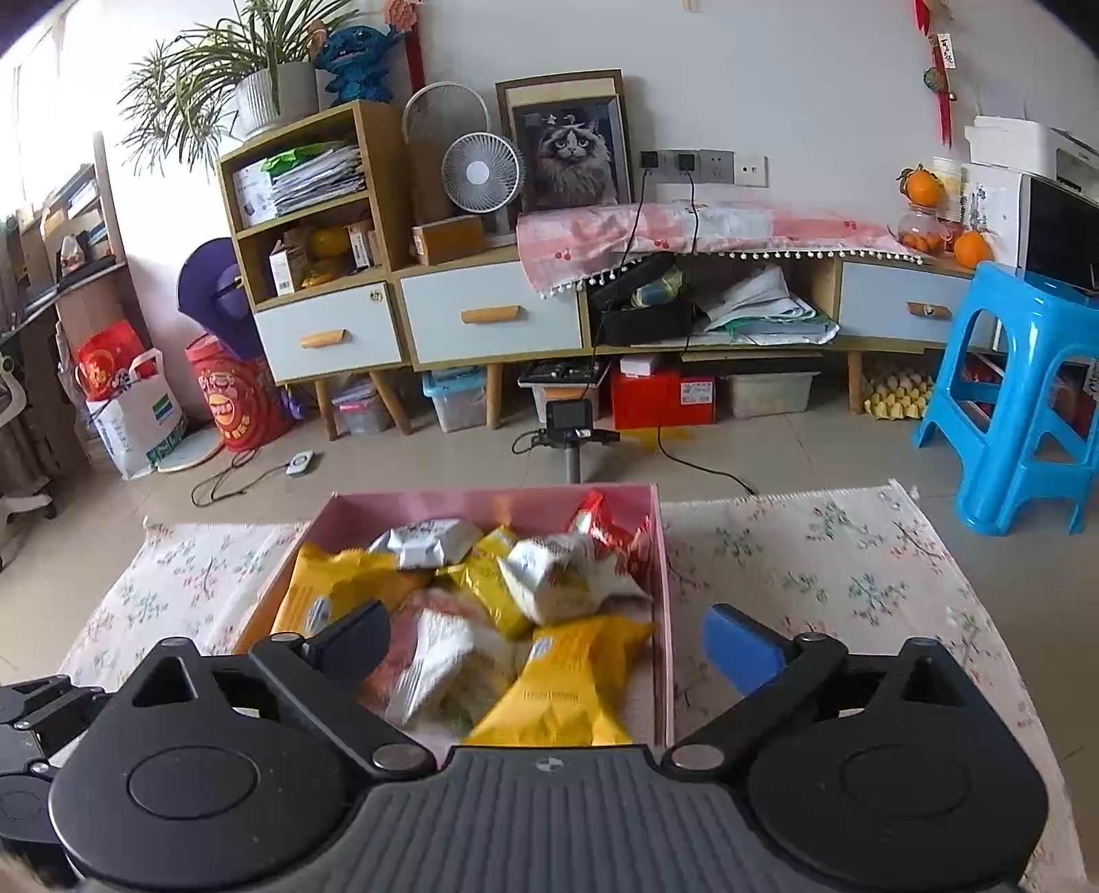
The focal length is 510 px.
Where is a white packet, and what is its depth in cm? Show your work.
Position in the image: (429, 544)
Edge pixels: (369, 547), (476, 542)
Span in the image = √((476 - 369)² + (547 - 542)²) = 107 px
Real span ≈ 7.4 cm
Distance = focal length · real span / span in the image = 510 · 7.4 / 107 = 35.3 cm
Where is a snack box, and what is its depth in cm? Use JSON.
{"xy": [352, 519], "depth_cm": 38.2}
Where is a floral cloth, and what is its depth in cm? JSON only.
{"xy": [852, 565], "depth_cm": 31.4}
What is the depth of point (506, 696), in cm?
21.3
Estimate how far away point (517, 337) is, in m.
1.02
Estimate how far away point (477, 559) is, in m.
0.33
